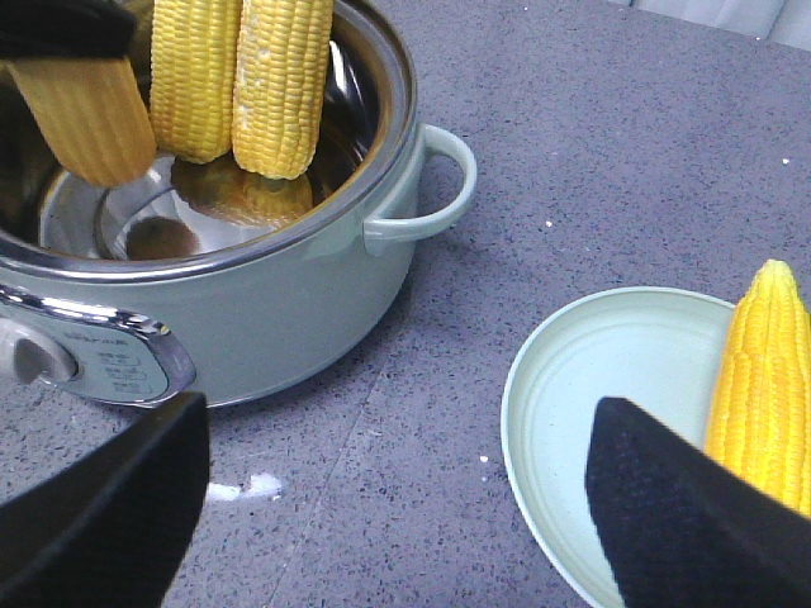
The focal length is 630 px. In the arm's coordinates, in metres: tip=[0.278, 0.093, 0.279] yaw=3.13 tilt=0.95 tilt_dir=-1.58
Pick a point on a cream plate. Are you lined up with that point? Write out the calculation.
Cream plate: pixel (646, 345)
Spot straight below the gripper: (396, 596)
Offset right in the image ≈ 0.146 m
Offset up in the image ≈ 0.135 m
Image right, in the arm's axes = (cos(yaw), sin(yaw)) = (cos(3.13), sin(3.13)) = (-1.000, 0.012)
Image up, in the arm's axes = (-sin(yaw), cos(yaw)) = (-0.012, -1.000)
Move = offset right · image right + offset up · image up = 0.146 · (-1.000, 0.012) + 0.135 · (-0.012, -1.000) = (-0.148, -0.133) m
Target = tip + move = (0.278, 0.093) + (-0.148, -0.133) = (0.130, -0.040) m
Length of the move = √((-0.148)² + (-0.133)²) = 0.199 m
Lined up (within 0.02 m)? 0.199 ≥ 0.02, so no
